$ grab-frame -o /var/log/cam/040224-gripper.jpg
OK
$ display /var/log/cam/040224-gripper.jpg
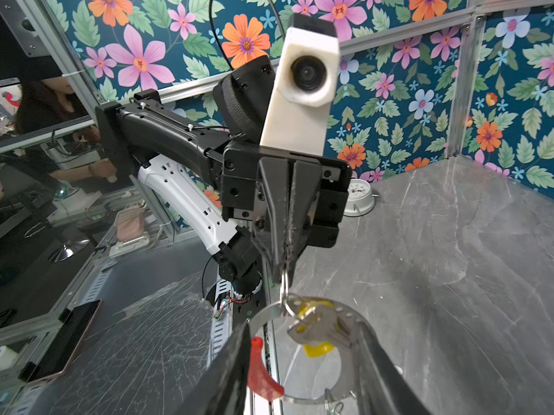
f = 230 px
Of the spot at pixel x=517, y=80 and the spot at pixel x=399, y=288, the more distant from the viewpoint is the spot at pixel x=517, y=80.
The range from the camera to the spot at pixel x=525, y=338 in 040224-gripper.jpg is 33.1 centimeters.
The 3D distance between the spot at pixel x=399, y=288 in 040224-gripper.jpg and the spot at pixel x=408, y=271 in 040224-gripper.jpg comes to 4.6 centimeters.
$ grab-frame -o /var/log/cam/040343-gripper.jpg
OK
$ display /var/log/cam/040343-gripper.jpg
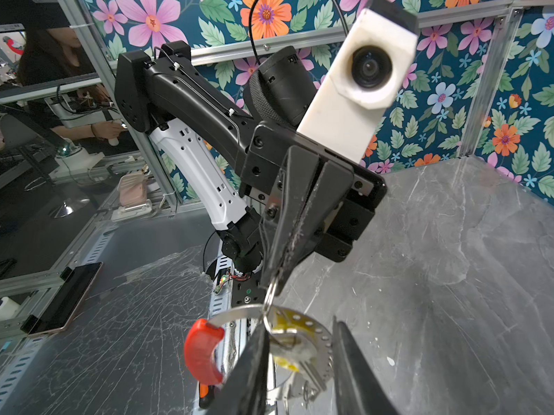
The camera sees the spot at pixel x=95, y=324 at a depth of 53.3 centimeters.
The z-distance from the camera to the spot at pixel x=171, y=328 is 48.8 centimeters.
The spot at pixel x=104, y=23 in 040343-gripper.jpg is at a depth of 54.5 centimeters.
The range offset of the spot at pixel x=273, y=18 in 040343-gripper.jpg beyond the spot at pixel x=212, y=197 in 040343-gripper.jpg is 12.0 centimeters.
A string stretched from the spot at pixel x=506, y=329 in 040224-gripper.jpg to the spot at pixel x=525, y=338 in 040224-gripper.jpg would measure 2.3 centimeters.
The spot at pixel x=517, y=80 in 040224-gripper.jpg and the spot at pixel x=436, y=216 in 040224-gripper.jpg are 39.5 centimeters apart.
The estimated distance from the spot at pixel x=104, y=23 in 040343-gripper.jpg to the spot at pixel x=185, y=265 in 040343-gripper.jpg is 54.1 centimeters.
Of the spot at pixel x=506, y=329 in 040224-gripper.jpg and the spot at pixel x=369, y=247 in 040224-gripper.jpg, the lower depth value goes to the spot at pixel x=506, y=329 in 040224-gripper.jpg.
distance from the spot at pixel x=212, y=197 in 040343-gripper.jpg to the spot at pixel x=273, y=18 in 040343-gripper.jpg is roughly 43.9 centimeters
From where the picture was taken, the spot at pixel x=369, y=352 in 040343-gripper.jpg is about 38.3 centimeters away.
